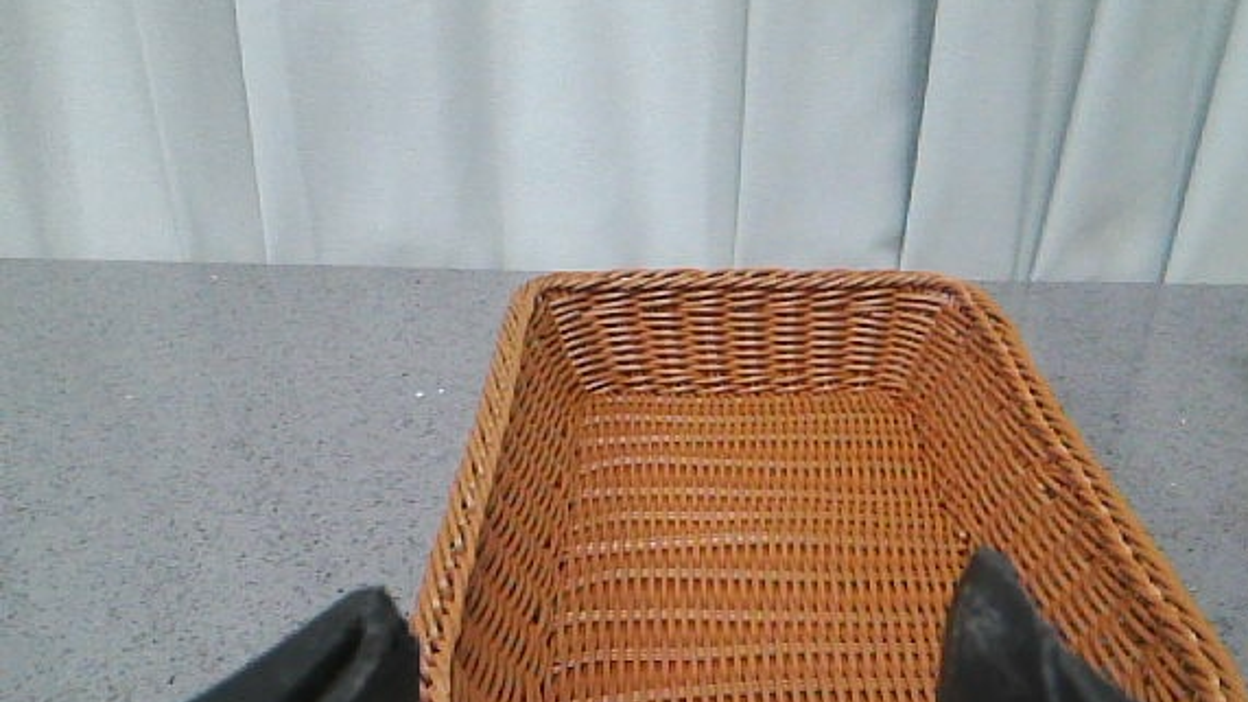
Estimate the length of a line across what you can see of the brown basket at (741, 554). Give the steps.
Actual span ≈ 24.5 cm
Opposite edges: (429, 568), (1147, 536)
Apparent span = √((1147 - 429)² + (568 - 536)²) = 719 px
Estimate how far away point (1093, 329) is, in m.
0.69
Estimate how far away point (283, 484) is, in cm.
50.1
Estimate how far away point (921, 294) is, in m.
0.56
